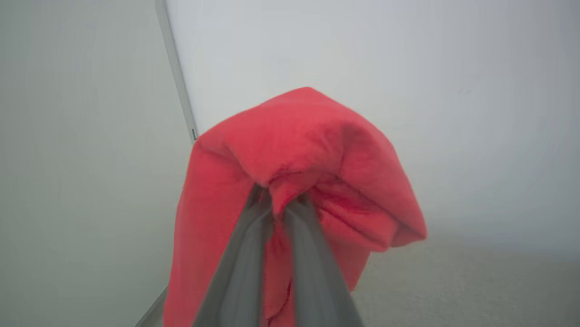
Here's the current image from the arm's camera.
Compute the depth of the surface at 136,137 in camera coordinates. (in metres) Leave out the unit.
0.512
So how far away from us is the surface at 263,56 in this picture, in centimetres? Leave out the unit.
54.4
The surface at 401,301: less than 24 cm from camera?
no
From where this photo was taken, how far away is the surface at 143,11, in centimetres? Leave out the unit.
49.9
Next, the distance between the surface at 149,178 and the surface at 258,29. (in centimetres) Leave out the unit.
45.5
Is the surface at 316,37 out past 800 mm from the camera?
no
